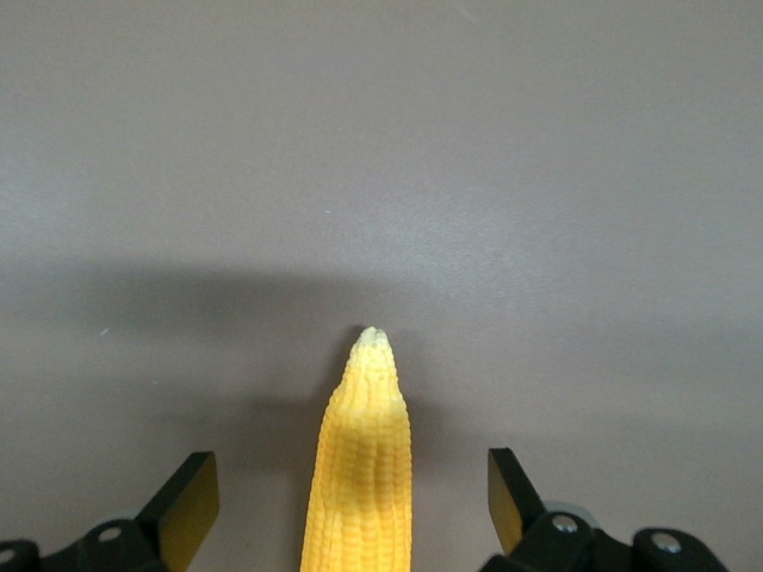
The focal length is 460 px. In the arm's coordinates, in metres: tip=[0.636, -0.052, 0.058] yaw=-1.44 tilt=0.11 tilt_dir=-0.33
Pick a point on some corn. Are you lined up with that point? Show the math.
Corn: pixel (359, 509)
Spot straight below the gripper: (354, 443)
Offset right in the image ~ 0.002 m
Offset up in the image ~ -0.025 m
Image right, in the arm's axes = (cos(yaw), sin(yaw)) = (cos(-1.44), sin(-1.44)) = (0.130, -0.991)
Image up, in the arm's axes = (-sin(yaw), cos(yaw)) = (0.991, 0.130)
Move = offset right * image right + offset up * image up = 0.002 * (0.130, -0.991) + (-0.025) * (0.991, 0.130) = (-0.025, -0.005) m
Goal = tip + move = (0.636, -0.052) + (-0.025, -0.005) = (0.611, -0.057) m
Length of the move = sqrt((-0.025)**2 + (-0.005)**2) = 0.025 m
Lined up (within 0.02 m)? 0.025 >= 0.02, so no
